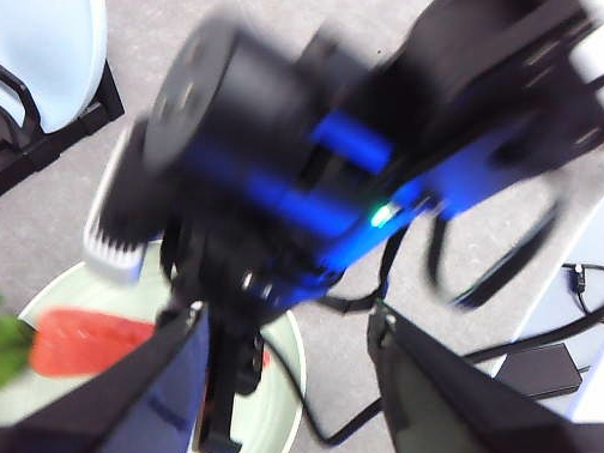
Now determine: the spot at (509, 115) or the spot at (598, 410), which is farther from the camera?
the spot at (598, 410)
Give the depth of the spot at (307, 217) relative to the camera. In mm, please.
184 millimetres
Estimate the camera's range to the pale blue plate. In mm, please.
455 millimetres
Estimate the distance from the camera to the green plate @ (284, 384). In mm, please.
366 millimetres
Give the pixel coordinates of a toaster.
no toaster in this image
